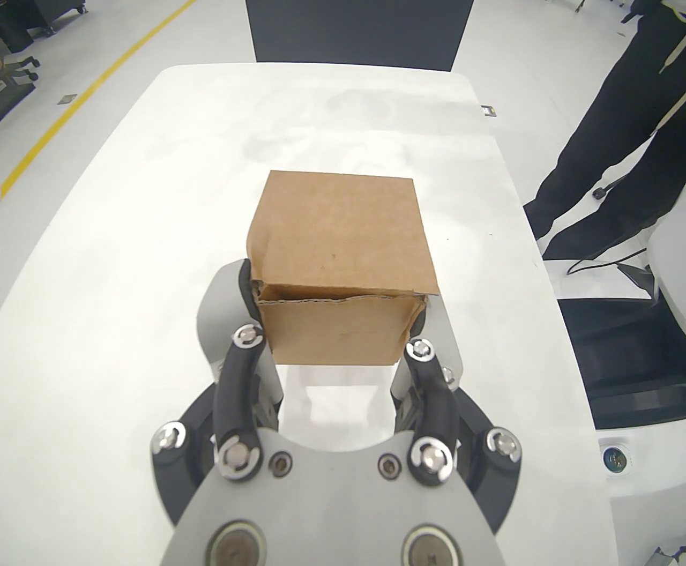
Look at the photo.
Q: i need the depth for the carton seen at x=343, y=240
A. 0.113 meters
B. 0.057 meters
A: A.
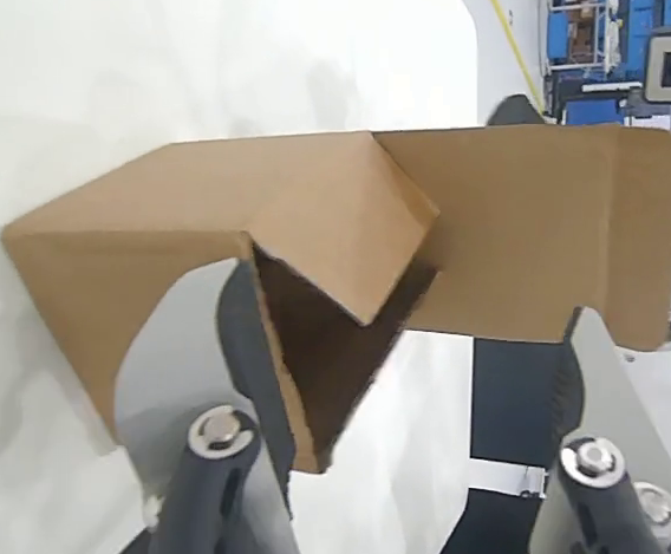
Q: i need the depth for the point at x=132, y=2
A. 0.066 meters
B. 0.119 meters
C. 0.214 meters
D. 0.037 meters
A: C.
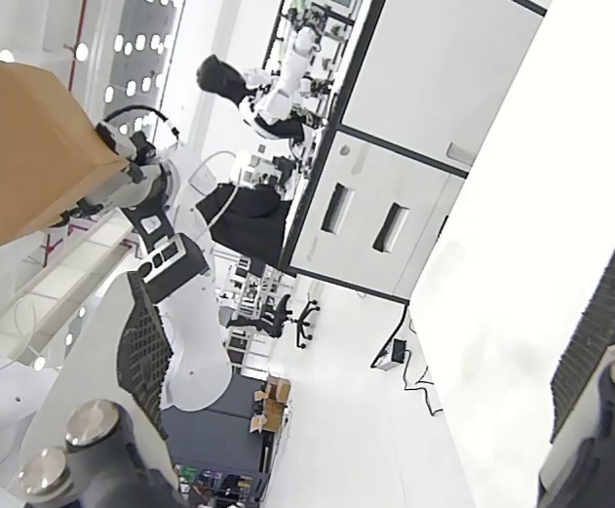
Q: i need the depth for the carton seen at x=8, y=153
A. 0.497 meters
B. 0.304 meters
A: B.
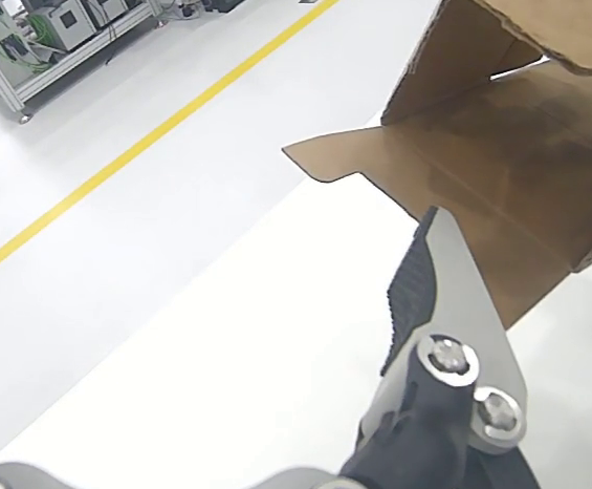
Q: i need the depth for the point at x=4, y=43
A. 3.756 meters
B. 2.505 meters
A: B.
